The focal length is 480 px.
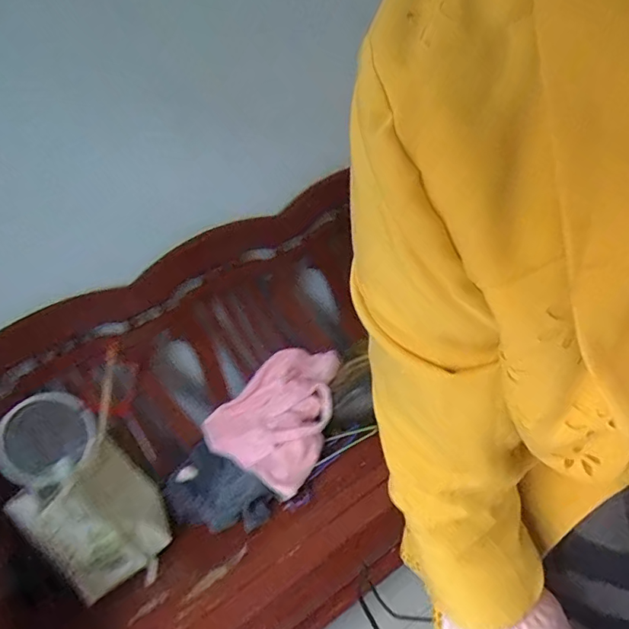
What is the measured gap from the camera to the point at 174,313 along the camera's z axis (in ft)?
4.835

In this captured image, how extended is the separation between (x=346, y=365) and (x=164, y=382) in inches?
22.78

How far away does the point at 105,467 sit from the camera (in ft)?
4.190

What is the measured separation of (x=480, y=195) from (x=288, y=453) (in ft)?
4.092

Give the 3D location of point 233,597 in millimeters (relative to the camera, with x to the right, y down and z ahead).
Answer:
(-172, 599, 1027)

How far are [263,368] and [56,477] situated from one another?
63.8cm

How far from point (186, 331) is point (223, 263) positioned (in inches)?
9.75

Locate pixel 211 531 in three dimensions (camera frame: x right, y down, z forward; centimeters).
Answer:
(-26.6, 56.1, 125.1)

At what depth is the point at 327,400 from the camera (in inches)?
56.55

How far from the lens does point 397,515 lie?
3.801 ft

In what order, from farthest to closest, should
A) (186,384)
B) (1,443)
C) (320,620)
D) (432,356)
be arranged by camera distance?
(186,384), (1,443), (320,620), (432,356)

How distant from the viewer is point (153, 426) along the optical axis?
5.099 feet

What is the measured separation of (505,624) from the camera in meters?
0.344

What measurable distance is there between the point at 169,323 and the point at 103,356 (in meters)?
0.207

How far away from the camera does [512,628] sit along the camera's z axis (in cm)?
34.3

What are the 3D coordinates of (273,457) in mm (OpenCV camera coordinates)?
(-112, 391, 1328)

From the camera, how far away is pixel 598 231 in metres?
0.132

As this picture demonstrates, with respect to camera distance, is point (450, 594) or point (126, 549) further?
point (126, 549)

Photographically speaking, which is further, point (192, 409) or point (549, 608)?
point (192, 409)

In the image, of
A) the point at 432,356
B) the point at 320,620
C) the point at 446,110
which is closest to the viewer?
the point at 446,110

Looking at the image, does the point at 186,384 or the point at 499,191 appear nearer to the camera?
the point at 499,191

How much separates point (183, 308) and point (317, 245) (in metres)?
0.544

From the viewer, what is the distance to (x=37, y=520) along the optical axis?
1.134 metres
